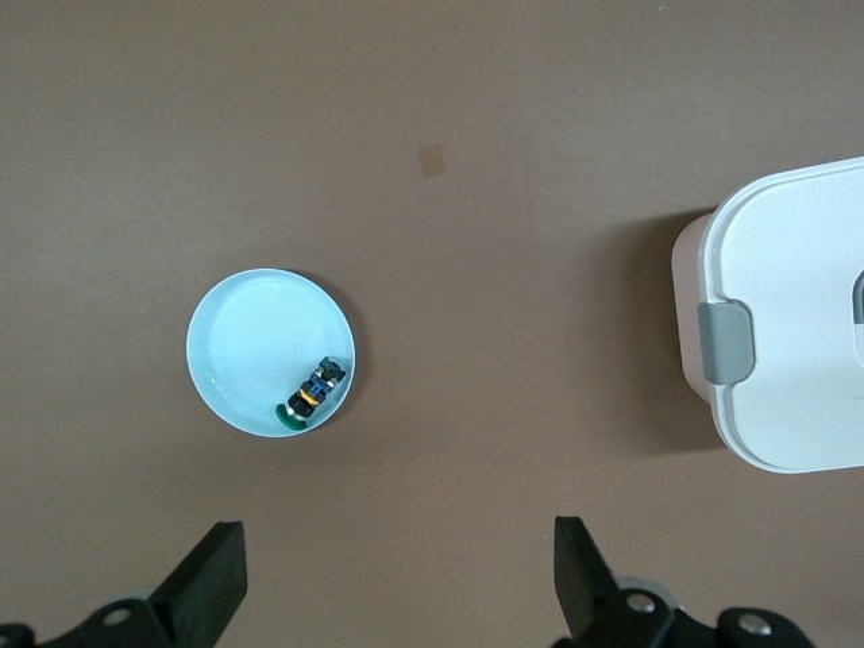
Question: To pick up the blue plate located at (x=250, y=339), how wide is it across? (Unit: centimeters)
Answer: around 18.8 centimeters

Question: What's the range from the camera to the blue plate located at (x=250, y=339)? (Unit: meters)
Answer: around 0.577 meters

